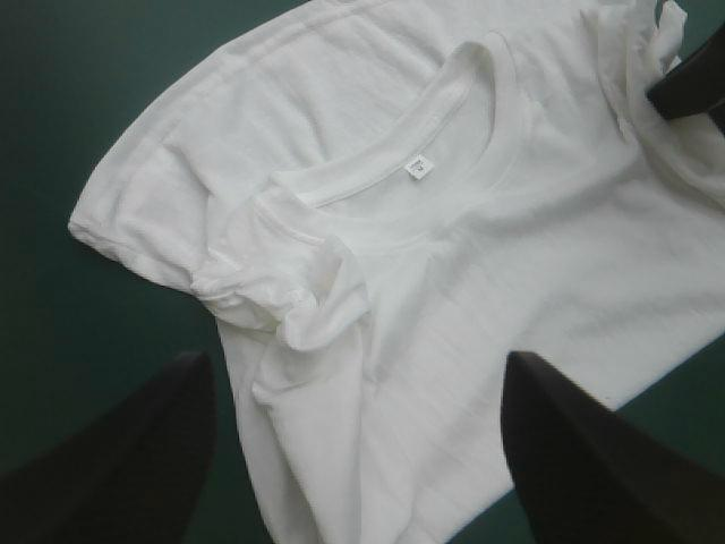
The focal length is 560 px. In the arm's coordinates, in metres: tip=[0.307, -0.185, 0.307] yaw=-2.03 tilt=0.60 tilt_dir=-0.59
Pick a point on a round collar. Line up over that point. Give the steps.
Round collar: at (475, 81)
Going straight down, the gripper lands at: (331, 381)
Error right in the image ≈ 0.100 m
Error up in the image ≈ 0.197 m
Image right, in the arm's axes = (cos(yaw), sin(yaw)) = (cos(-2.03), sin(-2.03)) = (-0.443, -0.896)
Image up, in the arm's axes = (-sin(yaw), cos(yaw)) = (0.896, -0.443)
Move = error right × image right + error up × image up = 0.100 × (-0.443, -0.896) + 0.197 × (0.896, -0.443) = (0.132, -0.177) m
Target = tip + move = (0.307, -0.185) + (0.132, -0.177) = (0.439, -0.362) m
Length of the move = √(0.132² + (-0.177)²) = 0.221 m
Already lined up (within 0.02 m)? 0.221 ≥ 0.02, so no
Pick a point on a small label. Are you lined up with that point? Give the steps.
Small label: at (419, 167)
Going straight down, the gripper lands at: (331, 381)
Error right in the image ≈ 0.060 m
Error up in the image ≈ 0.136 m
Image right, in the arm's axes = (cos(yaw), sin(yaw)) = (cos(-2.03), sin(-2.03)) = (-0.443, -0.896)
Image up, in the arm's axes = (-sin(yaw), cos(yaw)) = (0.896, -0.443)
Move = error right × image right + error up × image up = 0.060 × (-0.443, -0.896) + 0.136 × (0.896, -0.443) = (0.095, -0.114) m
Target = tip + move = (0.307, -0.185) + (0.095, -0.114) = (0.402, -0.299) m
Length of the move = √(0.095² + (-0.114)²) = 0.148 m
Lined up (within 0.02 m)? 0.148 ≥ 0.02, so no
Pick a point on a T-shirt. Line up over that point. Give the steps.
T-shirt: at (545, 248)
Going straight down, the gripper lands at: (331, 381)
Error right in the image ≈ 0.141 m
Error up in the image ≈ 0.081 m
Image right, in the arm's axes = (cos(yaw), sin(yaw)) = (cos(-2.03), sin(-2.03)) = (-0.443, -0.896)
Image up, in the arm's axes = (-sin(yaw), cos(yaw)) = (0.896, -0.443)
Move = error right × image right + error up × image up = 0.141 × (-0.443, -0.896) + 0.081 × (0.896, -0.443) = (0.010, -0.162) m
Target = tip + move = (0.307, -0.185) + (0.010, -0.162) = (0.317, -0.347) m
Length of the move = √(0.010² + (-0.162)²) = 0.162 m
Already lined up (within 0.02 m)? 0.162 ≥ 0.02, so no
